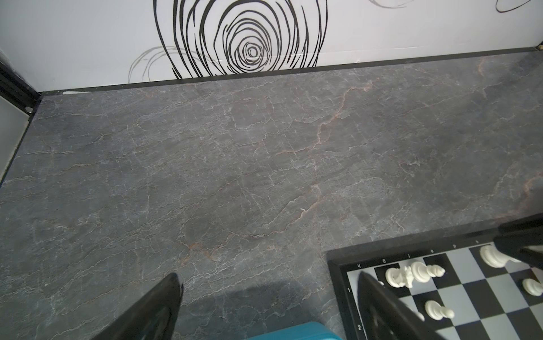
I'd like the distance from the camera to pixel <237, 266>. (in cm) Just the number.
23.2

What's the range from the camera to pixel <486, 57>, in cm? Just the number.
43.6

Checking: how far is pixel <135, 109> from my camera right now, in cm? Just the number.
33.4

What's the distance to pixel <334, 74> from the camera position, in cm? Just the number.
39.3

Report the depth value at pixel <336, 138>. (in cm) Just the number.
32.2

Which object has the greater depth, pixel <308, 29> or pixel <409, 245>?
pixel <308, 29>

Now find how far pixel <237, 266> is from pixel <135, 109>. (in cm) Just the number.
30.7

